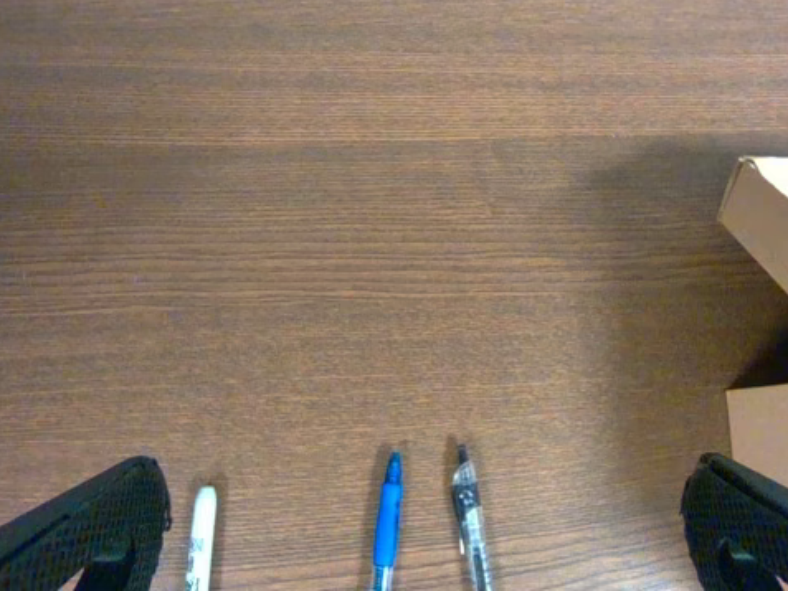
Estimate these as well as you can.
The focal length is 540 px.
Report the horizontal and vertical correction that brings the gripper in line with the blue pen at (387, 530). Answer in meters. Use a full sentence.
The sideways and vertical offset from the gripper's axis to the blue pen at (387, 530) is 0.025 meters left and 0.161 meters down.
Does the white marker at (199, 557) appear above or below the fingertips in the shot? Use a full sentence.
In the shot, the white marker at (199, 557) is below the fingertips.
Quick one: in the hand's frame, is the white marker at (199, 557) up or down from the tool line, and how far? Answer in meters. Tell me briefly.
Shift 0.169 meters down.
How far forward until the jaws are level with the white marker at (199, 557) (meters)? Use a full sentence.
The axial distance from the jaws to the white marker at (199, 557) is 0.115 meters.
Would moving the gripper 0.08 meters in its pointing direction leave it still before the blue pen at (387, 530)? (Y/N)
Y
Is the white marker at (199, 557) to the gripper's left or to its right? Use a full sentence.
The side of the gripper that the white marker at (199, 557) is on is the left.
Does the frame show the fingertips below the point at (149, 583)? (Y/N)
N.
